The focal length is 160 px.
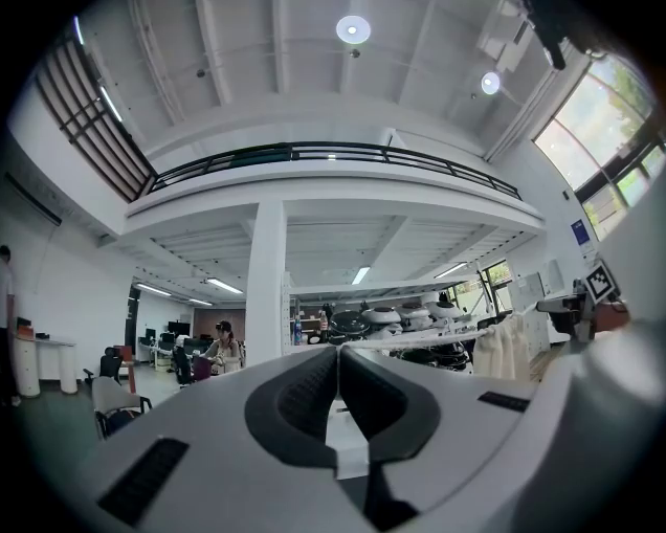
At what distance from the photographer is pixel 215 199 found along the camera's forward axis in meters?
1.321

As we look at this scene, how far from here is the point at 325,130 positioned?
127.25 inches

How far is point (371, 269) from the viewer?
3.406m

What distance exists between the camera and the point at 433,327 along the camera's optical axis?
114.5 cm

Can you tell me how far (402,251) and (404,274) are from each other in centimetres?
177.2

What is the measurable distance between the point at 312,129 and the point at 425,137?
2720 millimetres

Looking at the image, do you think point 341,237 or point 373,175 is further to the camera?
point 341,237

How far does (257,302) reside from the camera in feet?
3.335

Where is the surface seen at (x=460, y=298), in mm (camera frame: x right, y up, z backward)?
(4626, -1170, -4776)

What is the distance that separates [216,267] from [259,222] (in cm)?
274.2

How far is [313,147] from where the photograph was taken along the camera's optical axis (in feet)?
6.526

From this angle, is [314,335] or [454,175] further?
[454,175]

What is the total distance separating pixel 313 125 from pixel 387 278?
15.328 ft

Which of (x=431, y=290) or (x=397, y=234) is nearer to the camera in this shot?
(x=431, y=290)

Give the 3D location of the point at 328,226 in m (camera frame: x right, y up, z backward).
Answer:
(-0.067, 0.560, -2.187)

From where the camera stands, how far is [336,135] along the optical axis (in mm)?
3339

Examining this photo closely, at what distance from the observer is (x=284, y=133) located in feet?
10.741
